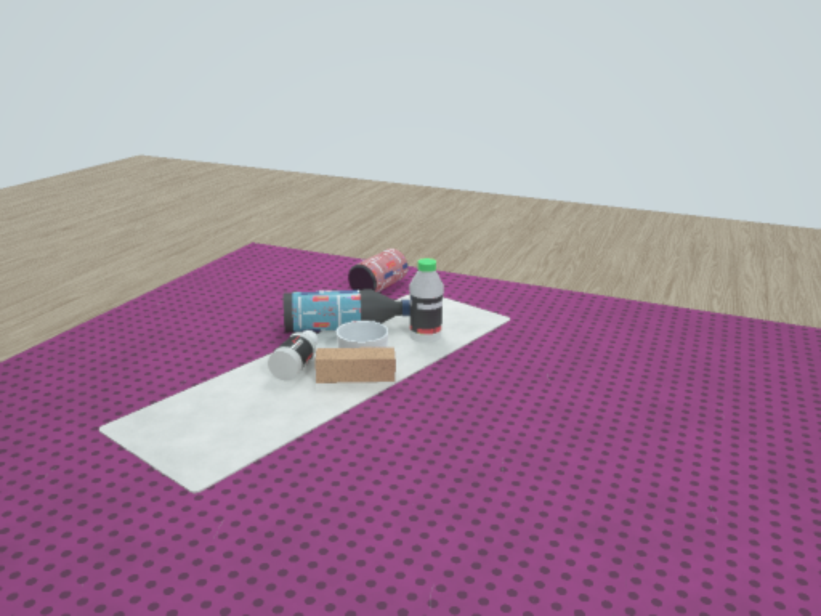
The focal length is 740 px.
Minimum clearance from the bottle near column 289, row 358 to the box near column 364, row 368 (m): 0.011
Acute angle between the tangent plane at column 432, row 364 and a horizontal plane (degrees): 4
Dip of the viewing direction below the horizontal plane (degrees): 22
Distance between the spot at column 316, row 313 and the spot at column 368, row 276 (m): 0.194
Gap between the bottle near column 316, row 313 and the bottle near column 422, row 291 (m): 0.011
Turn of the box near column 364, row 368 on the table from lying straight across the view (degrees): 4
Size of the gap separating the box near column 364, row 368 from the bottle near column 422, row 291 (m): 0.108
